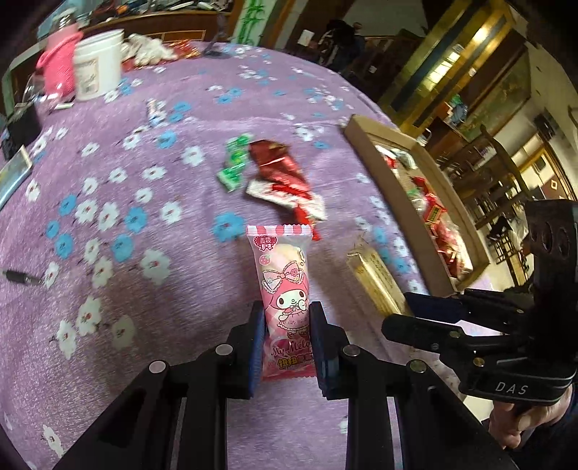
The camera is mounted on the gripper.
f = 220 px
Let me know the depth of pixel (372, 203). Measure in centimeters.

about 25.8cm

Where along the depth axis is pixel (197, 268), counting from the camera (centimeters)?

about 14.8cm

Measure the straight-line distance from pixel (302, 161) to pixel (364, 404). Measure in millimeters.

about 245mm

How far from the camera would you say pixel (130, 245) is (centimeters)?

about 13.5cm

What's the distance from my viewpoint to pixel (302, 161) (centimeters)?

about 24.5cm

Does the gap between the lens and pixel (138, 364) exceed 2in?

yes

